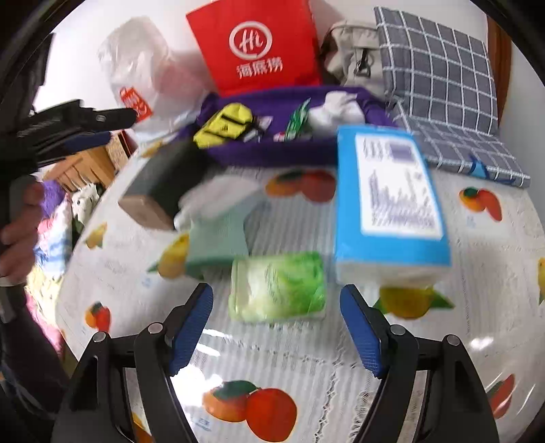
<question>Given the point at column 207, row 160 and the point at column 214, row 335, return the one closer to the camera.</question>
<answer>point at column 214, row 335</answer>
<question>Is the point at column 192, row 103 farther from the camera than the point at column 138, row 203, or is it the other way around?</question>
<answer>point at column 192, row 103</answer>
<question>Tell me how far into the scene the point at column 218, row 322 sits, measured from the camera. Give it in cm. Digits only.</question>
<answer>17.6</answer>
